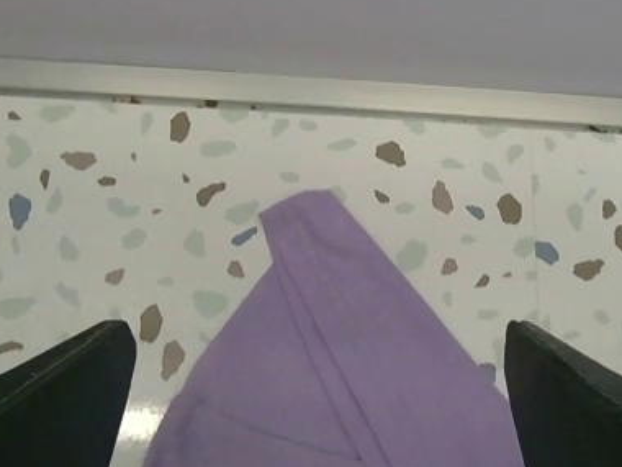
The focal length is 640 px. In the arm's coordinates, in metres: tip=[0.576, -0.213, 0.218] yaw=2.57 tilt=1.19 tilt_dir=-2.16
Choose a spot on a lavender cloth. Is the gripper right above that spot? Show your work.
Lavender cloth: at (334, 462)
Going straight down, the gripper lands at: (317, 406)
Offset right in the picture ≈ 0.009 m
Offset up in the picture ≈ -0.029 m
Picture right, in the arm's axes = (cos(yaw), sin(yaw)) = (cos(2.57), sin(2.57)) = (-0.841, 0.541)
Picture up, in the arm's axes = (-sin(yaw), cos(yaw)) = (-0.541, -0.841)
Move = offset right × picture right + offset up × picture up = 0.009 × (-0.841, 0.541) + (-0.029) × (-0.541, -0.841) = (0.008, 0.029) m
Goal = tip + move = (0.576, -0.213) + (0.008, 0.029) = (0.584, -0.184) m
Distance to move = √(0.008² + 0.029²) = 0.030 m
Lined up (within 0.02 m)? 0.030 ≥ 0.02, so no
